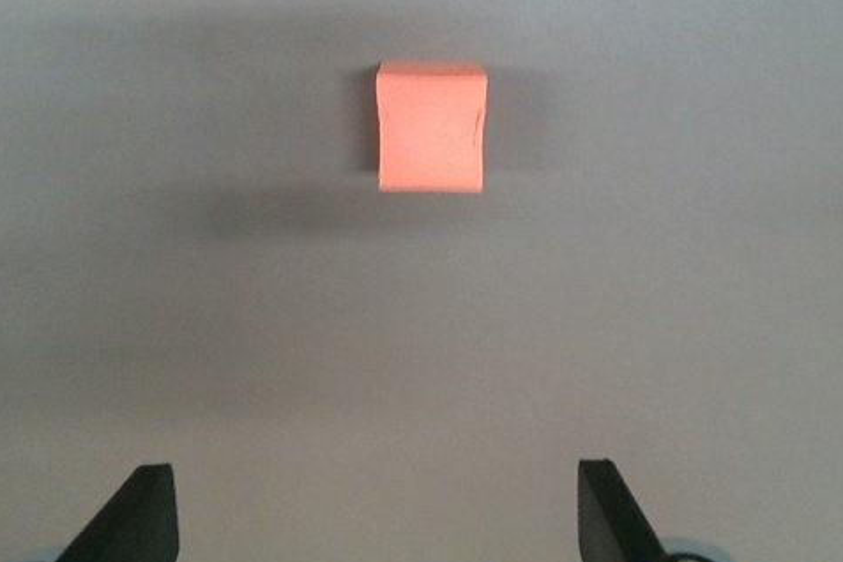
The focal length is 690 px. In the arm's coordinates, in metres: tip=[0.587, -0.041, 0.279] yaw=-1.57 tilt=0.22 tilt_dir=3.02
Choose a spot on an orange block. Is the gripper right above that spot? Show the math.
Orange block: at (432, 101)
Where the gripper would land: (411, 190)
Error right in the picture ≈ 0.011 m
Error up in the picture ≈ 0.050 m
Picture right, in the arm's axes = (cos(yaw), sin(yaw)) = (cos(-1.57), sin(-1.57)) = (0.001, -1.000)
Picture up, in the arm's axes = (-sin(yaw), cos(yaw)) = (1.000, 0.001)
Move = error right × picture right + error up × picture up = 0.011 × (0.001, -1.000) + 0.050 × (1.000, 0.001) = (0.050, -0.011) m
New position = tip + move = (0.587, -0.041) + (0.050, -0.011) = (0.637, -0.052) m
Length of the move = √(0.050² + (-0.011)²) = 0.051 m
Lined up (within 0.02 m)? 0.051 ≥ 0.02, so no
